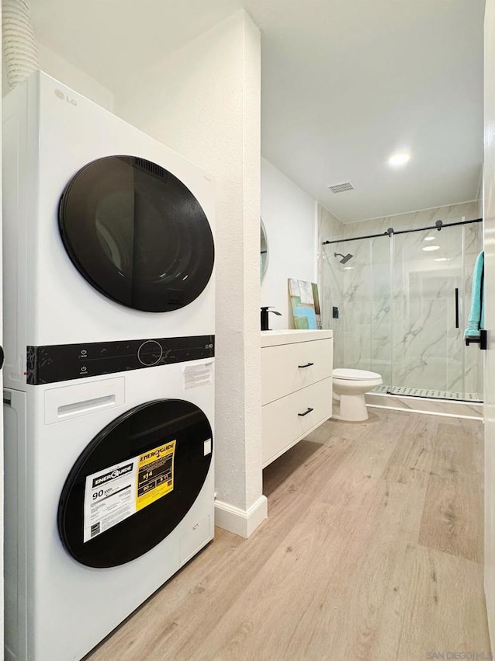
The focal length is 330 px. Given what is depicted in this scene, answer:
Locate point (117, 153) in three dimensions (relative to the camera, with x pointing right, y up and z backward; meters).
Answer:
(-0.38, 0.52, -0.96)

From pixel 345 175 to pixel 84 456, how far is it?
3016 millimetres

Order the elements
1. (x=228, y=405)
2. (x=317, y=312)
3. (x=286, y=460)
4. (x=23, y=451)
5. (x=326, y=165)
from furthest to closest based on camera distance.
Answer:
(x=317, y=312), (x=326, y=165), (x=286, y=460), (x=228, y=405), (x=23, y=451)

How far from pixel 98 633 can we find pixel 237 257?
1313mm

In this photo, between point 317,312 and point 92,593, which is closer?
point 92,593

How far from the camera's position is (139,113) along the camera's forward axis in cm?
172

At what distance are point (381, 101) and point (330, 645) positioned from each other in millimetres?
2585

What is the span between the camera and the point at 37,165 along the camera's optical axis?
2.58ft

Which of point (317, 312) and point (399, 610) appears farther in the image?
point (317, 312)

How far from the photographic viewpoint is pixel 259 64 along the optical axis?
4.87ft

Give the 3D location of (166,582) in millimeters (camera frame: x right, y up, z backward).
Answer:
(-283, -878, -1145)

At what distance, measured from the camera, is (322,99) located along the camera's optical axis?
198cm

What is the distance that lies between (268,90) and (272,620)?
2.46 meters

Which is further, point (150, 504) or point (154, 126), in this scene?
point (154, 126)

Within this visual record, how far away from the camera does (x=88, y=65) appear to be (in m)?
1.67

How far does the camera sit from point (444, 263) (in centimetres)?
353

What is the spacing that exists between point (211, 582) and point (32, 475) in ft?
2.50

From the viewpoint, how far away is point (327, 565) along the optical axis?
4.07 feet

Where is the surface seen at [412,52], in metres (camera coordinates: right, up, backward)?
(0.83, 1.39, -1.65)

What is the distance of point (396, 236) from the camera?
3.65 meters

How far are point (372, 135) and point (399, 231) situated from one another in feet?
5.01

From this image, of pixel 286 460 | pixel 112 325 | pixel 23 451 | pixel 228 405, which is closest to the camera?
pixel 23 451

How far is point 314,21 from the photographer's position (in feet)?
4.82
